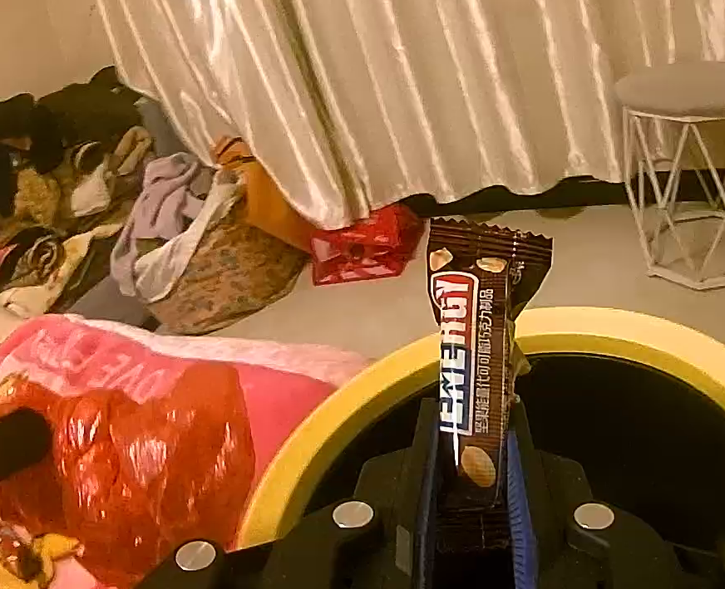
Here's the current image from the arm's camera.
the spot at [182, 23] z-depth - 1.5 meters
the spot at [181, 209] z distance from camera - 1.5 meters
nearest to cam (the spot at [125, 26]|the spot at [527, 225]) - the spot at [527, 225]
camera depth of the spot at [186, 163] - 1.6 meters
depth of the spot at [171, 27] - 1.5 meters
